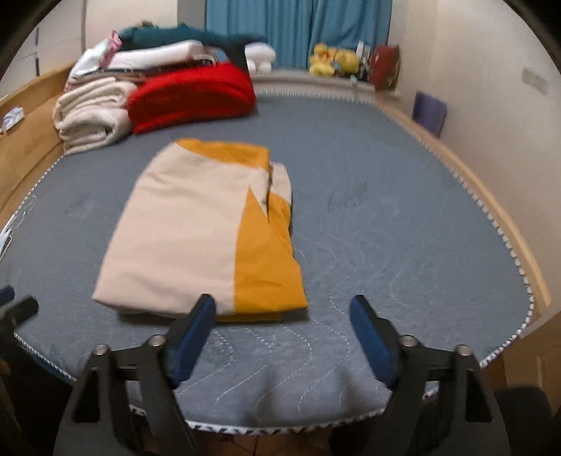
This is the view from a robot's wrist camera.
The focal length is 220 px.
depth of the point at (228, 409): 0.19 metres
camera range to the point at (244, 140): 0.64 metres
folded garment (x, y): (207, 231)
